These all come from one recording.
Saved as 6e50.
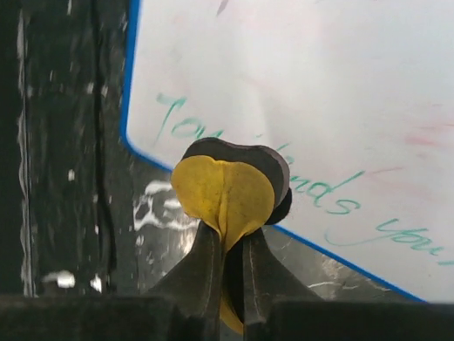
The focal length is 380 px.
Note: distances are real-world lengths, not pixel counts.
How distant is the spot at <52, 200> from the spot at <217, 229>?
approx. 26.6 cm
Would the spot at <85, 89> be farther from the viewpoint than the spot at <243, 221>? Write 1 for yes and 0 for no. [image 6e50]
1
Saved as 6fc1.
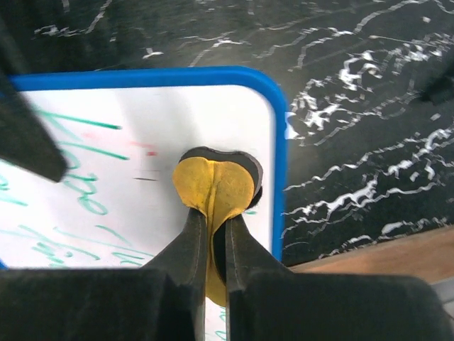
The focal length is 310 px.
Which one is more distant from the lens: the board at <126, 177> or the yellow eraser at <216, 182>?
the board
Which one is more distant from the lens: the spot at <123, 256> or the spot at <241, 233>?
the spot at <123, 256>
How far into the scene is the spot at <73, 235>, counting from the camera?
approx. 19.0 cm
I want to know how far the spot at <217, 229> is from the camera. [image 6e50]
approx. 11.6 cm
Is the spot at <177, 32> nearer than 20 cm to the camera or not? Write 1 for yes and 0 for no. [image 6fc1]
0
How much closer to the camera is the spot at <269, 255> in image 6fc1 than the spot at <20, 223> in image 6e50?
24.7 cm
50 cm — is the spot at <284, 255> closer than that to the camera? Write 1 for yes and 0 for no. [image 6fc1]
1
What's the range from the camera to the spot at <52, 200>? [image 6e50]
approx. 33.6 cm
